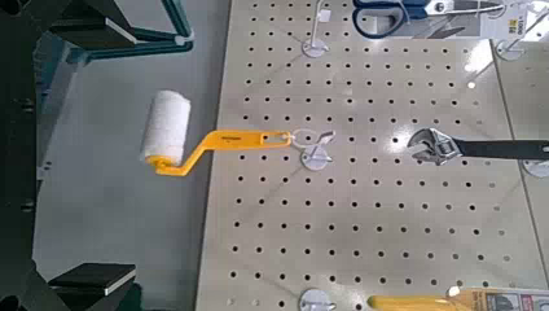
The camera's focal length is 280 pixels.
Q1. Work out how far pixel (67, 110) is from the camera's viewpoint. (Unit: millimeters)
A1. Approximately 258 millimeters

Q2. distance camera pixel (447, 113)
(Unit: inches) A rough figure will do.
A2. Approximately 15 inches

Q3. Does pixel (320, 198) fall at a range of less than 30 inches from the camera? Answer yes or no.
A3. Yes

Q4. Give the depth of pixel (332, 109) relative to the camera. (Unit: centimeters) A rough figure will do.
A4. Approximately 39 centimeters

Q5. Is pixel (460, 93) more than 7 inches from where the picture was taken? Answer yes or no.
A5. Yes

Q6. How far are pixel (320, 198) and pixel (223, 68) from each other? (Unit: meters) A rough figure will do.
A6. Approximately 0.24 meters

